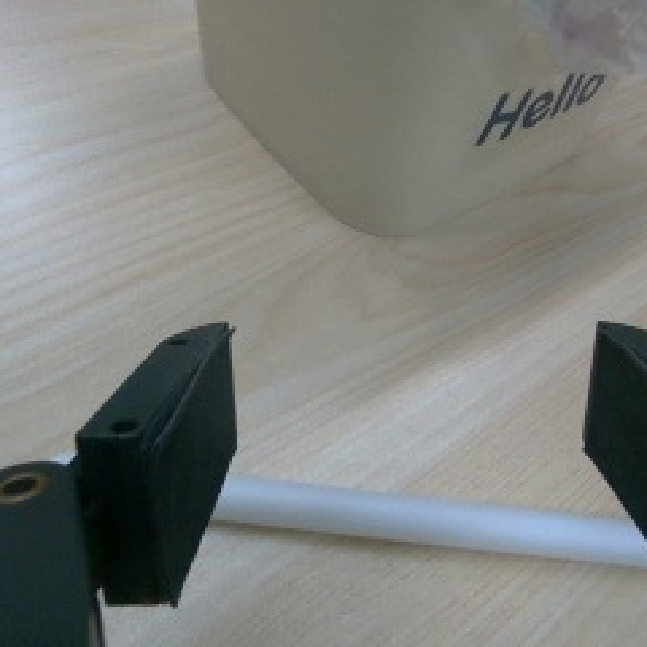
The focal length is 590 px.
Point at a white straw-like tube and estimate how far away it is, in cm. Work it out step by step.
Position in the image: (260, 502)
Edges: (437, 546), (442, 500)
Span in pixels = √((442 − 437)² + (546 − 500)²) = 46 px
Actual span ≈ 1.2 cm
Distance = focal length × actual span / span in pixels = 590 × 1.2 / 46 = 15.4 cm
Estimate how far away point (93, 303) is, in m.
0.188
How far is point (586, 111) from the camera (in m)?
0.241
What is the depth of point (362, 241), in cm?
22.4
